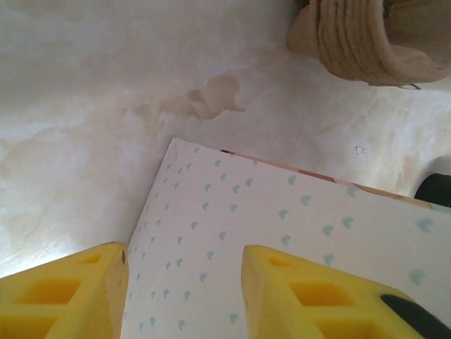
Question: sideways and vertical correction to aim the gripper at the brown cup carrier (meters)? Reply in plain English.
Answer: The alignment correction needed for the brown cup carrier in the end effector's frame is 0.095 m to the right and 0.053 m up.

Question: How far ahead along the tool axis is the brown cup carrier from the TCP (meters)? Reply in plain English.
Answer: Along the gripper's pointing direction, the brown cup carrier lies ahead of the fingertips by 0.102 m.

